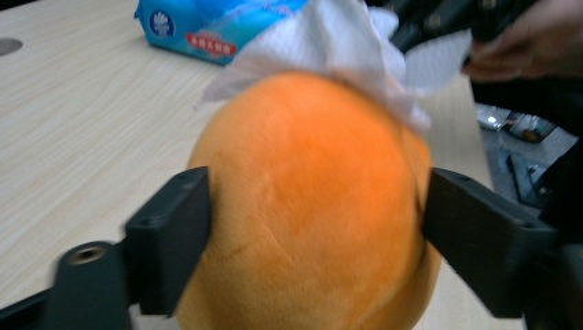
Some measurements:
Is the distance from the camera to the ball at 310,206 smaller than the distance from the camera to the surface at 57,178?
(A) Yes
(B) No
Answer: A
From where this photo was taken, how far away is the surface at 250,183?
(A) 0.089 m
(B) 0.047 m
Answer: A
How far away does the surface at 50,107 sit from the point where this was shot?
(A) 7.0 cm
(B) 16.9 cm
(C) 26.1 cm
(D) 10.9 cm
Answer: C
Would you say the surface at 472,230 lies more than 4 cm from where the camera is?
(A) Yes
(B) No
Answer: A
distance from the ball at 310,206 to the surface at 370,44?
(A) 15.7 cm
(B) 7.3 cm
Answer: B
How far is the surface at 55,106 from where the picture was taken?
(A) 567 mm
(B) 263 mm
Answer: B
